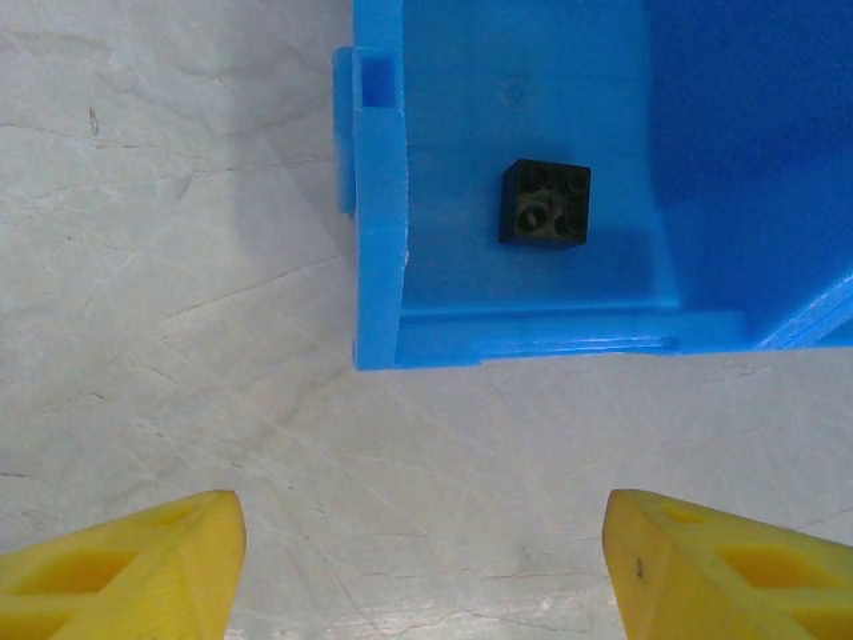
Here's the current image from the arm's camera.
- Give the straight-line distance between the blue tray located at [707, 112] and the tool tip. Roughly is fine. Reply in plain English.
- It measures 0.20 meters.
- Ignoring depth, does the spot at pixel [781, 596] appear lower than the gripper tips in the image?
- Yes.
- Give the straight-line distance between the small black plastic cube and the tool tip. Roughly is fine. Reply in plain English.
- It measures 0.15 meters.
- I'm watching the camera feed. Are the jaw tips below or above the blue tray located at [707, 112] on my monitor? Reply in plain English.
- In the shot, the jaw tips are below the blue tray located at [707, 112].
